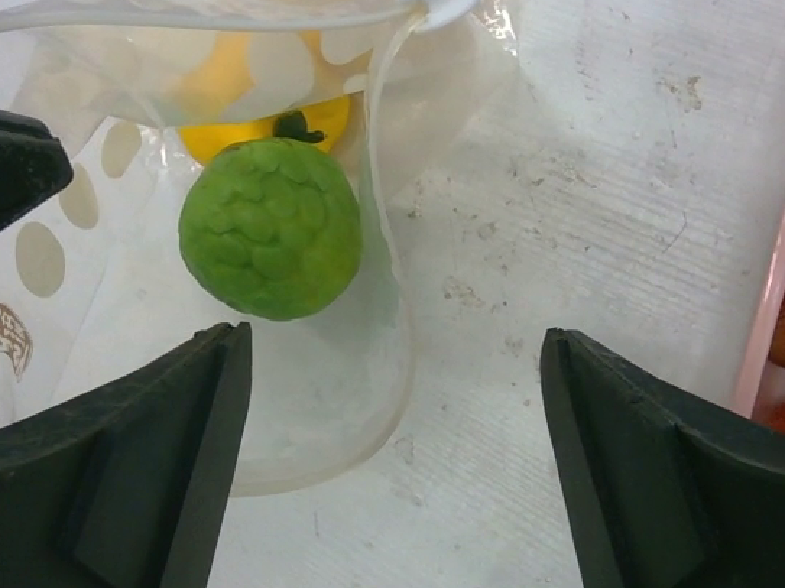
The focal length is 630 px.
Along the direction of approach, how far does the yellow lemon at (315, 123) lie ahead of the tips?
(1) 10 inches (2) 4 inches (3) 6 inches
(3)
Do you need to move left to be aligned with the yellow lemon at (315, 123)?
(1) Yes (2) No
(1)
